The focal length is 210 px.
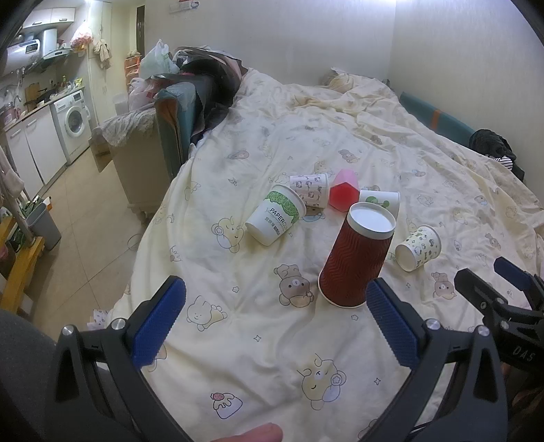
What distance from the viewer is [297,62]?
1.303 meters

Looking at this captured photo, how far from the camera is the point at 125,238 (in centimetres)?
94.5

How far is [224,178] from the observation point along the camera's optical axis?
40.7 centimetres

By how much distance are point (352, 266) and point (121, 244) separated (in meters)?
1.121

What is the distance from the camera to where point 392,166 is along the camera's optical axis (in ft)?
1.836

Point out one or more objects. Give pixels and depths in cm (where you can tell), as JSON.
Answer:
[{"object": "green-leaf cup", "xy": [380, 199]}, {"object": "washing machine", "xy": [75, 123]}, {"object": "tall red ribbed cup", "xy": [354, 259], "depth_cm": 22.8}, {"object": "cream quilt", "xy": [274, 341], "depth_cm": 21.4}, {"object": "cartoon-print cup", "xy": [417, 247], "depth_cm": 29.1}, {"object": "tiled floor", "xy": [83, 221]}]

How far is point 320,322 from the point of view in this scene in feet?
0.805

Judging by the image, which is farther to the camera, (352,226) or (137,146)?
(137,146)

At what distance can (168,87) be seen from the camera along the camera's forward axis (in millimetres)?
442

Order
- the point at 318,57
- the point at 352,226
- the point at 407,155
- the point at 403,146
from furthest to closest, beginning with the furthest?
the point at 318,57
the point at 403,146
the point at 407,155
the point at 352,226

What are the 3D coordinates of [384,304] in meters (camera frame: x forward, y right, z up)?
(0.084, 0.052, -0.039)

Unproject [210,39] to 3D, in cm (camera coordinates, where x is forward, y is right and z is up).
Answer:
(109.4, -46.2, 133.0)

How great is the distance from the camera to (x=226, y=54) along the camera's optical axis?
101.0cm

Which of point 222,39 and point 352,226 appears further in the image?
point 222,39

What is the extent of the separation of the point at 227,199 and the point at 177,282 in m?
0.287

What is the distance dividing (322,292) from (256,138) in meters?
0.451

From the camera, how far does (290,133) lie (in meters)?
0.660

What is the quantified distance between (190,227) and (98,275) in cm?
90.1
